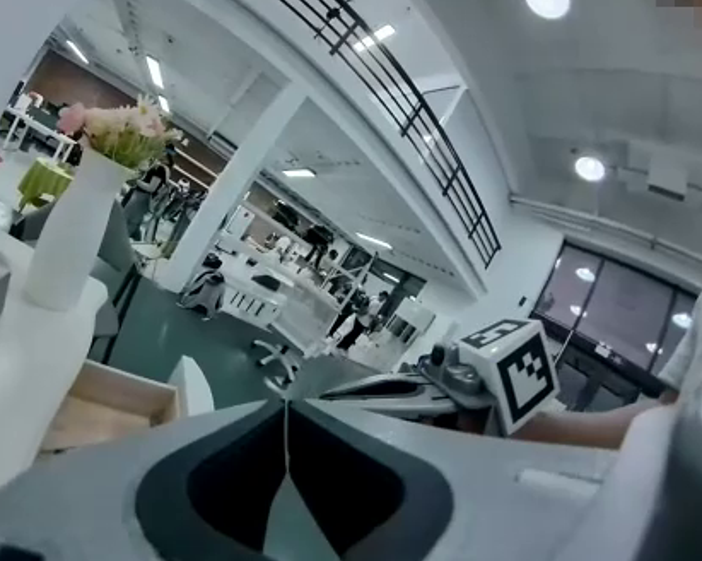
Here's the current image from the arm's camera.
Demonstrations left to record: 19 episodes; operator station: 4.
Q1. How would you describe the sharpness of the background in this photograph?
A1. Somewhat soft and blurry.

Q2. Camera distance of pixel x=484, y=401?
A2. 18 cm.

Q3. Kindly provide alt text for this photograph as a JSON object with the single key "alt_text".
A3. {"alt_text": "A tilted wide-angle view from a gripper in a spacious indoor workspace, with a vase of flowers at the left and an upper-level railing overhead."}

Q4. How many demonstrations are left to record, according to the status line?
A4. There are 19 episodes left to record.

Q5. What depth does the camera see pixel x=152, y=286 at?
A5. 206 cm.

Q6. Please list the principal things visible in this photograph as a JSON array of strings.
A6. ["white vase", "flowers", "open wooden drawer", "gripper jaws", "cube with black-and-white markers", "black railing", "ceiling lights", "large windows", "office chair", "people in the background"]

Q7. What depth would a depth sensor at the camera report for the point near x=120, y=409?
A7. 31 cm.

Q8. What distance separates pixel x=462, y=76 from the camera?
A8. 357 cm.

